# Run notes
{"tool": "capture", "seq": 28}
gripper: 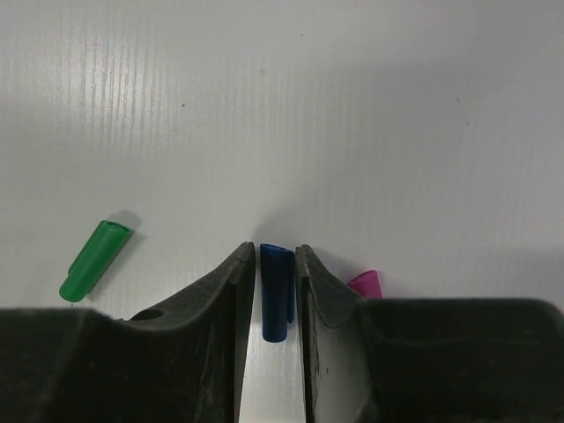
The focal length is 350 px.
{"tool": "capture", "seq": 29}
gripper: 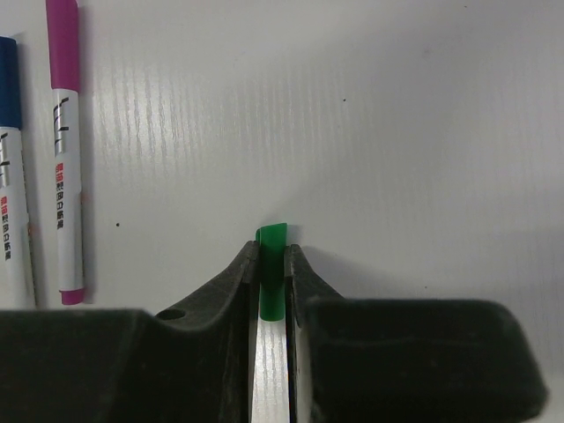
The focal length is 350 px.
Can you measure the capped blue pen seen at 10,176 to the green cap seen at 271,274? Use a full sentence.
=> A string stretched from the capped blue pen seen at 10,176 to the green cap seen at 271,274 would measure 132 mm.
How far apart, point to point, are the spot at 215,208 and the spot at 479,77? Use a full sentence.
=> The spot at 479,77 lies at a distance from the spot at 215,208 of about 122 mm.
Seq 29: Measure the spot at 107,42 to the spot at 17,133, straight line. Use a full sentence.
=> The distance of the spot at 107,42 from the spot at 17,133 is about 62 mm.
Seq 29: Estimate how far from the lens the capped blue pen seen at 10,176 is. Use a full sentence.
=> The capped blue pen seen at 10,176 sits 161 mm from the camera.
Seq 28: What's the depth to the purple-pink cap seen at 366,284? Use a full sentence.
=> The camera sees the purple-pink cap seen at 366,284 at a depth of 141 mm.
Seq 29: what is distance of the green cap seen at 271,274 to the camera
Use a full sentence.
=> Seen from the camera, the green cap seen at 271,274 lies at a depth of 144 mm.
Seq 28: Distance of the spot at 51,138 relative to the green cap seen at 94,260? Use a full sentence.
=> The distance separating the green cap seen at 94,260 and the spot at 51,138 is roughly 61 mm.
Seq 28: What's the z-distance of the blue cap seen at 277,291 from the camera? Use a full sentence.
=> The z-distance from the camera to the blue cap seen at 277,291 is 146 mm.
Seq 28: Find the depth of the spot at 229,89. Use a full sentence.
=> The distance between the lens and the spot at 229,89 is 150 mm.
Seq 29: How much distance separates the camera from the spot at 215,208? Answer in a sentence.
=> The distance from the camera to the spot at 215,208 comes out to 156 mm.
